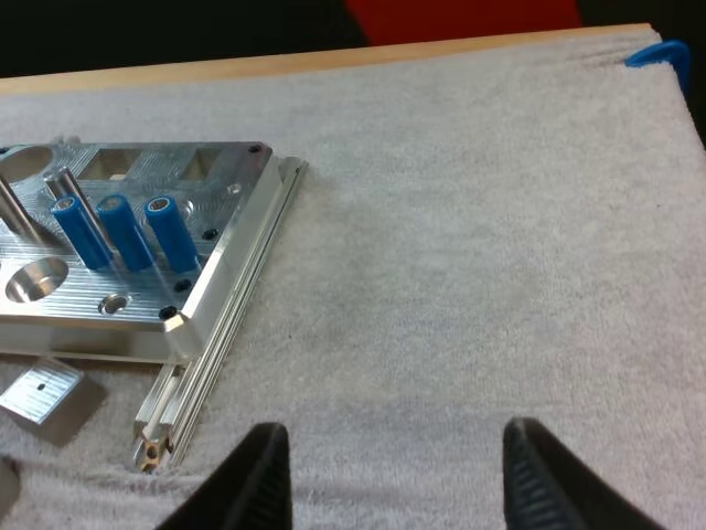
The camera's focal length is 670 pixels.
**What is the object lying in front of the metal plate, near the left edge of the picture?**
It is a small silver metal block with a hole in its top face.

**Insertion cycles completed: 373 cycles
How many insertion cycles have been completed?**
373 cycles

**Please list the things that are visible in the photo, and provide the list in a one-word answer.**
Plate, cylinders, block, rail, cloth, gripper

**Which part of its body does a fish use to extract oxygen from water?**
A fish uses its gills to extract oxygen from water.

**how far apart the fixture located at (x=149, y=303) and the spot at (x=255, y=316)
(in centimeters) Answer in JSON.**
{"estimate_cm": 8.0}

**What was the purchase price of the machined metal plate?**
The photo cannot tell.

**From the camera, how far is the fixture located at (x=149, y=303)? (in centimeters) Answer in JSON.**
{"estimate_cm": 39.7}

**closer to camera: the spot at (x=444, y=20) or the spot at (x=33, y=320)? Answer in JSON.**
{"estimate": "spot at (x=33, y=320)"}

